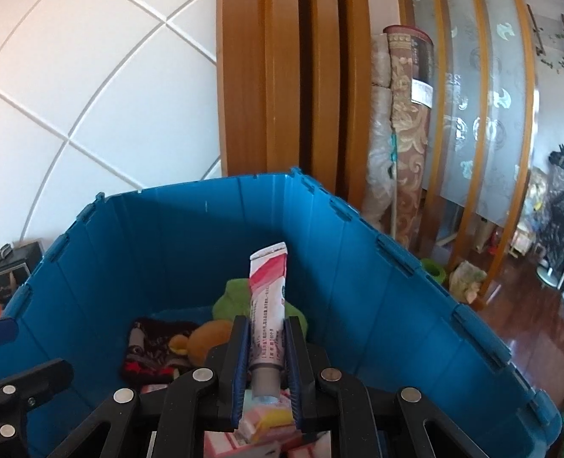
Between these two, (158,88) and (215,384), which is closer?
(215,384)

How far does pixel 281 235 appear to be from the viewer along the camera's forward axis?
0.466m

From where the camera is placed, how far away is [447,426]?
48 millimetres

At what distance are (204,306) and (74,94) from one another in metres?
0.561

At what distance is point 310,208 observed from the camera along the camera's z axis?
349mm

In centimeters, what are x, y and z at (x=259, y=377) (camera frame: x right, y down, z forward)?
(-0.9, 6.1, 9.6)

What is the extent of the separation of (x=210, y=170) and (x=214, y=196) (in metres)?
0.244

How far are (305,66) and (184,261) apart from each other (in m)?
0.488

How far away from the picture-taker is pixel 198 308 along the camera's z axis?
0.479 metres

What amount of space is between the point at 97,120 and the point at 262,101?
1.235 feet

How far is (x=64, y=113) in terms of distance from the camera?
396mm

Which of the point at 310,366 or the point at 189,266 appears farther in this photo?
the point at 189,266

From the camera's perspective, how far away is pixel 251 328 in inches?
4.46

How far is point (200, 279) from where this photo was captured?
0.464 meters

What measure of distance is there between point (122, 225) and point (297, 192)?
0.970 feet

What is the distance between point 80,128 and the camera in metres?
0.434

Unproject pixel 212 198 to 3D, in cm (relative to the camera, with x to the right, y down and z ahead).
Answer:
(-11.3, -5.2, 41.8)

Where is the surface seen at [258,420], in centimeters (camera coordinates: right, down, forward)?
(-2.2, 18.8, 20.8)

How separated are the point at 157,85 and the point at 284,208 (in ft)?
1.342

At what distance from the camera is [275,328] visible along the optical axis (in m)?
0.111

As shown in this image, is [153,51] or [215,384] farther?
[153,51]
